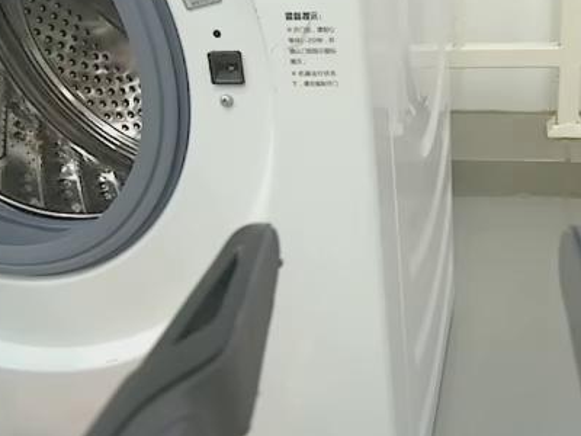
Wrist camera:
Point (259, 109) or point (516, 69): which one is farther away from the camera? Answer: Measured from the camera, the farther of point (259, 109) and point (516, 69) is point (516, 69).
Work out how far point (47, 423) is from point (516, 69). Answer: The Euclidean distance from point (47, 423) to point (516, 69) measures 97.6 centimetres.
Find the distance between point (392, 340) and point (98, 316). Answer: Taking depth into account, point (392, 340) and point (98, 316) are 23.5 centimetres apart.
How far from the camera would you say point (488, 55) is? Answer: The range from the camera to point (488, 55) is 118.3 centimetres.
